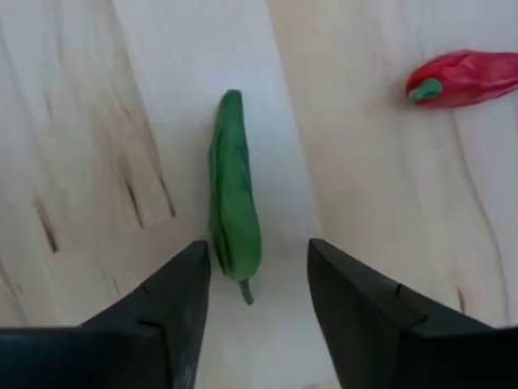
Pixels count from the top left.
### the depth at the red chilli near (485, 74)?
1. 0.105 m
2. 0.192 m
1

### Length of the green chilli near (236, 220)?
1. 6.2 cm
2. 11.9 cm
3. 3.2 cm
1

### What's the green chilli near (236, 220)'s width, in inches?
0.5 in

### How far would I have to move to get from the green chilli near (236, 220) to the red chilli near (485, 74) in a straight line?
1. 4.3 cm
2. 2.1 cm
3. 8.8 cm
3

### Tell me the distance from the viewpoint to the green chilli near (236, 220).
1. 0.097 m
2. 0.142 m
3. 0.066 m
1

